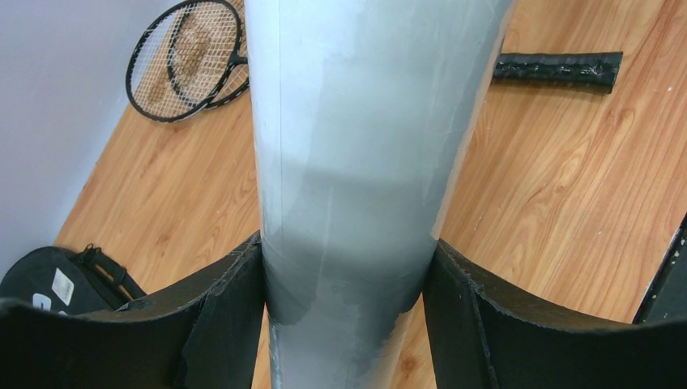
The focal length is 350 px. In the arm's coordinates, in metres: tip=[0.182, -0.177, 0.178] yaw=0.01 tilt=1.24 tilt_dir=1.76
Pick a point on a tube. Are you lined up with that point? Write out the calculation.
Tube: at (370, 68)
Spot straight below the gripper: (346, 239)
Error right in the image ~ 0.047 m
Error up in the image ~ 0.015 m
Image right, in the arm's axes = (cos(yaw), sin(yaw)) = (cos(0.01), sin(0.01)) = (1.000, 0.010)
Image up, in the arm's axes = (-sin(yaw), cos(yaw)) = (-0.010, 1.000)
Move = error right * image right + error up * image up = 0.047 * (1.000, 0.010) + 0.015 * (-0.010, 1.000) = (0.047, 0.015) m
Target = tip + move = (0.182, -0.177) + (0.047, 0.015) = (0.229, -0.162) m
Distance to move = sqrt(0.047**2 + 0.015**2) = 0.049 m
Lined up (within 0.02 m)? 0.049 >= 0.02, so no
